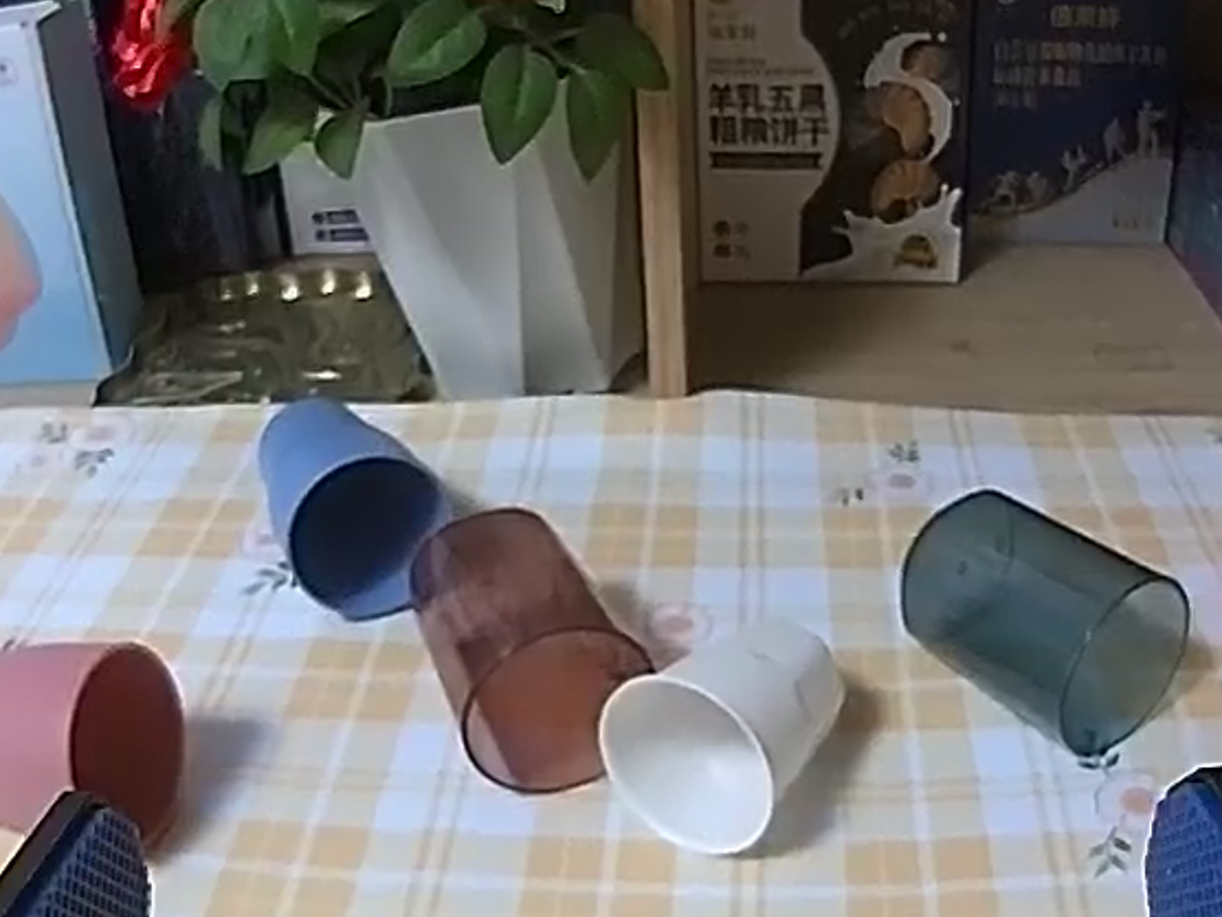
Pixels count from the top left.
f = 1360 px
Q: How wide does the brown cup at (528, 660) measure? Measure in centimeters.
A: Roughly 6.3 cm.
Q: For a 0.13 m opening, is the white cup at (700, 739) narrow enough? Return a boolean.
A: True
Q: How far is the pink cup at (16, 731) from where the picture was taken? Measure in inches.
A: Roughly 16.0 in.
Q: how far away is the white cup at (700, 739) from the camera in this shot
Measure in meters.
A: Roughly 0.441 m.
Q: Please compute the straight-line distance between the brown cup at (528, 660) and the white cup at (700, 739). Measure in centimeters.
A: Roughly 6.2 cm.
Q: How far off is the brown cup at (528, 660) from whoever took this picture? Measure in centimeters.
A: Roughly 43.5 cm.
